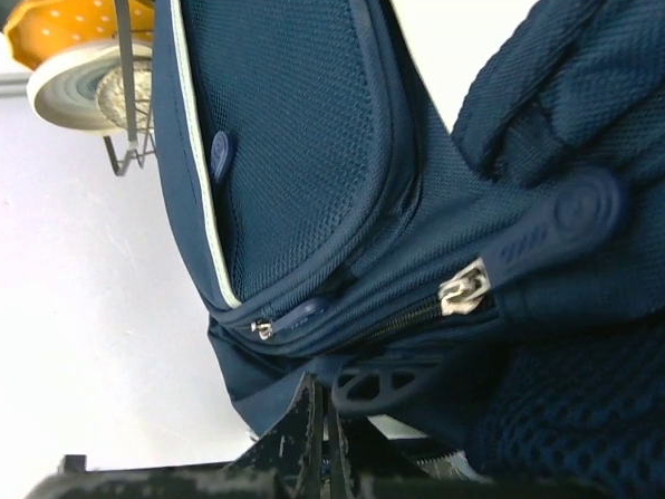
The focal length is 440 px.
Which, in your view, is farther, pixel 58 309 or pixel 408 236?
pixel 58 309

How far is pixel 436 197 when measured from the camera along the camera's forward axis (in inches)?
5.42

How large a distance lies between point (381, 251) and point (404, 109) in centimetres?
4.7

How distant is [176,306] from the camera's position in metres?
0.781

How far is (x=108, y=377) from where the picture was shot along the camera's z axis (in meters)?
0.714

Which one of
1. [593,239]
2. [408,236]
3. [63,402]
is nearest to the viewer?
[593,239]

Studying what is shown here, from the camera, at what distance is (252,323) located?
0.199 meters

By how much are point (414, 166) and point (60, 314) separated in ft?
2.455

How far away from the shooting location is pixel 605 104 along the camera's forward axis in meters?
0.096

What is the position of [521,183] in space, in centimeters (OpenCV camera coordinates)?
(4.9, -1.7, 11.4)

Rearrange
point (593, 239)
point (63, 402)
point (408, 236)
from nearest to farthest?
1. point (593, 239)
2. point (408, 236)
3. point (63, 402)

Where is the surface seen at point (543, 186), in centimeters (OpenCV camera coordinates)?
(5.4, -1.6, 11.2)

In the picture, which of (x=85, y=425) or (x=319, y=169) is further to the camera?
(x=85, y=425)

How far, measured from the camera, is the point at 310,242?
16.8 cm

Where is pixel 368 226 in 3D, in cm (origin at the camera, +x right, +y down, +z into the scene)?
(1.2, -0.8, 14.7)

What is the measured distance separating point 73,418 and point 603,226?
800 millimetres

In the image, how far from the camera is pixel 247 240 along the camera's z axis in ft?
0.673

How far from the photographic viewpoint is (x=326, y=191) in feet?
0.535

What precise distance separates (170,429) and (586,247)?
0.789m

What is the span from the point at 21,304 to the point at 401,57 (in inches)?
30.31

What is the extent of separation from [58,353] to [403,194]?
0.748 m

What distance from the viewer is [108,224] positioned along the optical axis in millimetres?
758

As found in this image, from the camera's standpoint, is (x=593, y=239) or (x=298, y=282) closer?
(x=593, y=239)
